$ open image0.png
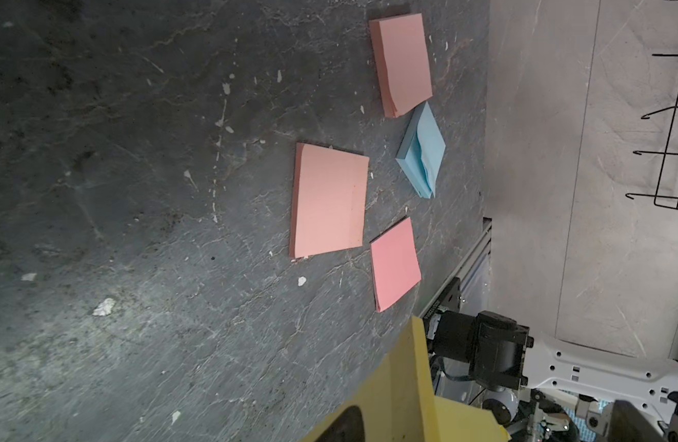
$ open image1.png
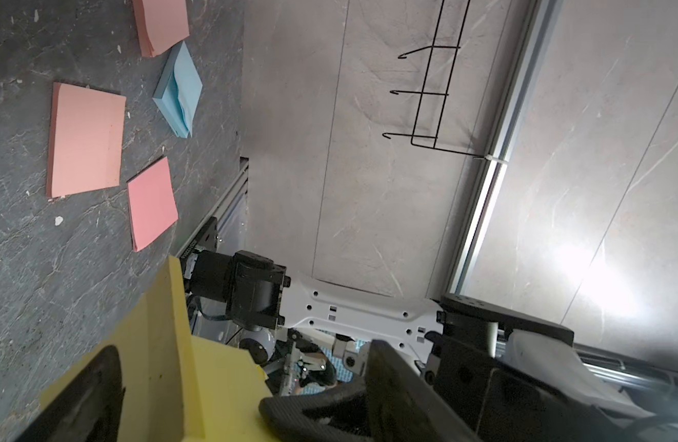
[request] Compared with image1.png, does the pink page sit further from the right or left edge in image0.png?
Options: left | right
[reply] left
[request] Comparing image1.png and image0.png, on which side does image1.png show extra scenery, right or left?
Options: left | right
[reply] right
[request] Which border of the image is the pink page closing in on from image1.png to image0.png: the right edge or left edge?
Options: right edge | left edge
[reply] right edge
